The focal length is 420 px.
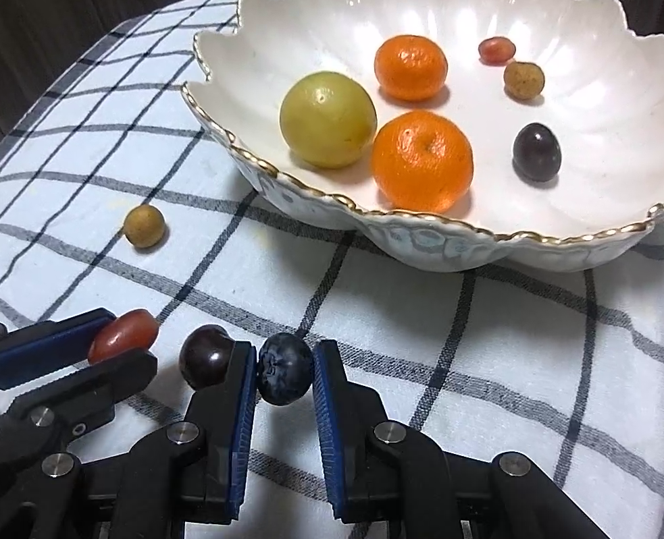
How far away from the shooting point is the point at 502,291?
17.2cm

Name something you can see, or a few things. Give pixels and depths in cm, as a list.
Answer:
- longan [144, 227]: 19.5 cm
- checked cloth [515, 350]: 15.7 cm
- dark cherry [205, 355]: 14.7 cm
- blueberry [285, 368]: 11.4 cm

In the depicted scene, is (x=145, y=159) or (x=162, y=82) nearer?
(x=145, y=159)

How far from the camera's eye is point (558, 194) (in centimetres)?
18.6

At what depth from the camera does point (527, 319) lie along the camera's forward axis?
16.3cm

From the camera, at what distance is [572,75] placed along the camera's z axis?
22.3 cm

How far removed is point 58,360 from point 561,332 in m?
0.197

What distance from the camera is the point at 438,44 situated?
0.271 meters

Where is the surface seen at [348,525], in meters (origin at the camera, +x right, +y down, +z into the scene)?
(0.008, 0.091, 0.127)

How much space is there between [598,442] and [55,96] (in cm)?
47.4

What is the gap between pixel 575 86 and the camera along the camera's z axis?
221mm

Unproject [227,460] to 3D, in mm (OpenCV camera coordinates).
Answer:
(-20, 38, 74)

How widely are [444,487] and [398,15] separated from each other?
0.310 meters

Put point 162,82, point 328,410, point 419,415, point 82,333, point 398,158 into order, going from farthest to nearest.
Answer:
point 162,82, point 398,158, point 419,415, point 82,333, point 328,410

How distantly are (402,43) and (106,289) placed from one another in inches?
8.52

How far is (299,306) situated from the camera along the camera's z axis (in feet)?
0.590

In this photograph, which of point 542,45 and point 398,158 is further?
point 542,45

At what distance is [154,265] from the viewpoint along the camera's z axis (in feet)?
0.654
